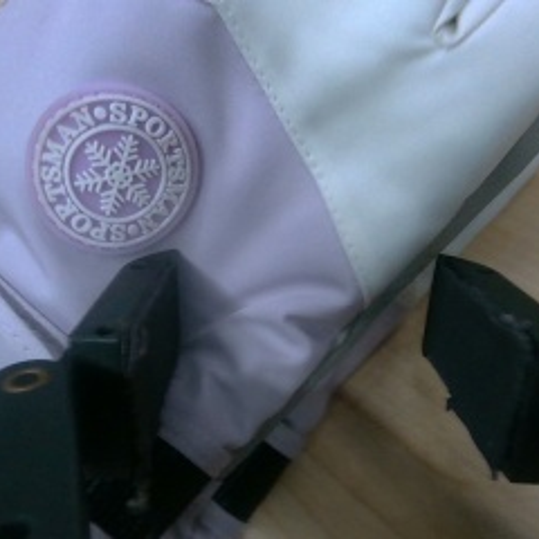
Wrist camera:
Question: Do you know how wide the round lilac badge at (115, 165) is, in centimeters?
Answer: 2.8

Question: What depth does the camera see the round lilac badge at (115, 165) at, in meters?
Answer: 0.085

